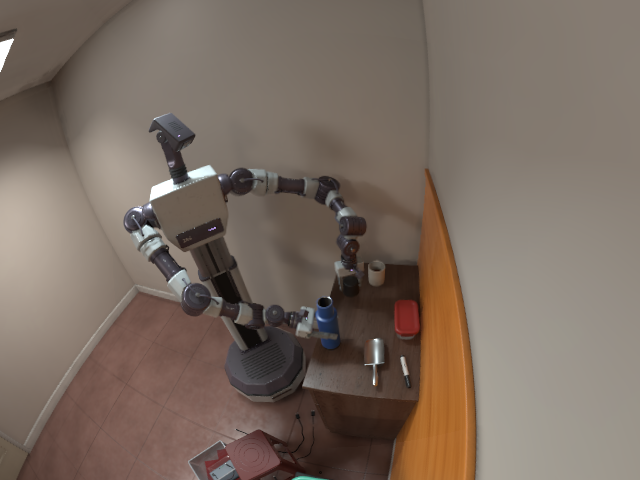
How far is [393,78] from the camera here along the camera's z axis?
2.964 feet

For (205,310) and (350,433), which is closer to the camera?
(205,310)

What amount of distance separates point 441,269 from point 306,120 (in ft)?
2.766

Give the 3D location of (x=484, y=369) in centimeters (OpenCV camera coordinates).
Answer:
(25.0, 19.6, 31.4)

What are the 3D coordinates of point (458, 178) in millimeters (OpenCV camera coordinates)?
(335, -149, 568)

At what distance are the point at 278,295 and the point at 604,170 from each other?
1.895 meters

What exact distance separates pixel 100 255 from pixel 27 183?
3.584 feet

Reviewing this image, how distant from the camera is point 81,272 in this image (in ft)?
5.989

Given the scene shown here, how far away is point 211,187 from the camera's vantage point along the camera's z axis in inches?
33.53

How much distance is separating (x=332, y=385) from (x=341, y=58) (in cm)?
126.3

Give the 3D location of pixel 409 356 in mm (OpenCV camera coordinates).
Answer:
(339, 442, 898)

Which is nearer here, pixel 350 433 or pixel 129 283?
pixel 350 433

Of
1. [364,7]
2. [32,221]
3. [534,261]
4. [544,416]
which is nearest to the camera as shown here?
[544,416]

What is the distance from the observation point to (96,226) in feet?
6.566

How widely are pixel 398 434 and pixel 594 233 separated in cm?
143.2

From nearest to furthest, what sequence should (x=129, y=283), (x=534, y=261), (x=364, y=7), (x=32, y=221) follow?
(x=534, y=261) < (x=364, y=7) < (x=32, y=221) < (x=129, y=283)

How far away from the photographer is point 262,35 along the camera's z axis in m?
0.894

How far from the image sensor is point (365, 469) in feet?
3.530

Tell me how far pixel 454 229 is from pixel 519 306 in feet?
1.308

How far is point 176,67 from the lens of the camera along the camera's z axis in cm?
103.9

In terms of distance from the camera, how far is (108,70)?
1081mm

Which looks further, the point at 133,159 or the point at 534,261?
the point at 133,159

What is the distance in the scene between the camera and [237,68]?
1007 mm
